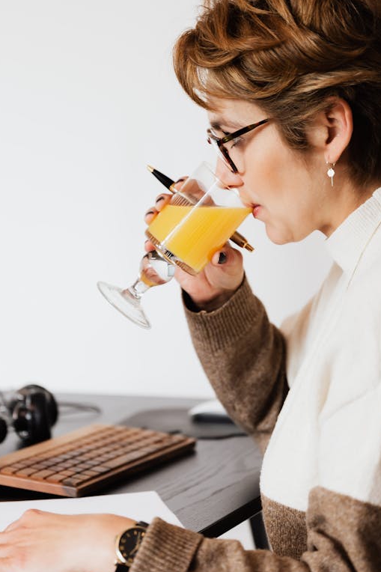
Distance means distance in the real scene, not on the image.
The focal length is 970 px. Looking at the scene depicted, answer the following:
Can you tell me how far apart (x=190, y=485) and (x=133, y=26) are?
1150 mm

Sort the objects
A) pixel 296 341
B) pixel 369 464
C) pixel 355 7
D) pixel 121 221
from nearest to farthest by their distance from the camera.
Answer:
pixel 369 464, pixel 355 7, pixel 296 341, pixel 121 221

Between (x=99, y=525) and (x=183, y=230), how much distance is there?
499mm

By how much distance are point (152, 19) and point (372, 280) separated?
120 cm

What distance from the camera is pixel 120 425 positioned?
160 centimetres

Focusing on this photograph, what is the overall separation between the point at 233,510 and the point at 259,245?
86 cm

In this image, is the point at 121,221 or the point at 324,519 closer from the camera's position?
the point at 324,519

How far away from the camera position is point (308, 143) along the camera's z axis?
3.79 feet

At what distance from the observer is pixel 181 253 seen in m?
1.37

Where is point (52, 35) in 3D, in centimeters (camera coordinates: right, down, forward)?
(-31, -57, 218)

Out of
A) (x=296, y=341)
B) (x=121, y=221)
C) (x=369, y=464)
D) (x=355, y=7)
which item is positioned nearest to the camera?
(x=369, y=464)

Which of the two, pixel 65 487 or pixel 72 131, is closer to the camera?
pixel 65 487

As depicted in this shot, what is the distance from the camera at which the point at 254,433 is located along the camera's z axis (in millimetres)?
1501

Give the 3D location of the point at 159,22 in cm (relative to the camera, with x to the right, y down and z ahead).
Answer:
(-6, -55, 203)

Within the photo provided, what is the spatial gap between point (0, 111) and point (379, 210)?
4.38ft

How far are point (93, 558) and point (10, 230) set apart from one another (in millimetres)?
1457

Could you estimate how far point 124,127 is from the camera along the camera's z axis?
2112mm

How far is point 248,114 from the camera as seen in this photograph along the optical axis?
3.84ft

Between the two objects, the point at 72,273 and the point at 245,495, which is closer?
the point at 245,495

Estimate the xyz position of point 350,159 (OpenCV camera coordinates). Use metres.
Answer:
(0.19, -0.15, 1.17)

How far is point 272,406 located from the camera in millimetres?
1503

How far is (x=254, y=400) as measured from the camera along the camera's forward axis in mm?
1485

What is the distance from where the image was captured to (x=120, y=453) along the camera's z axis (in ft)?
4.46
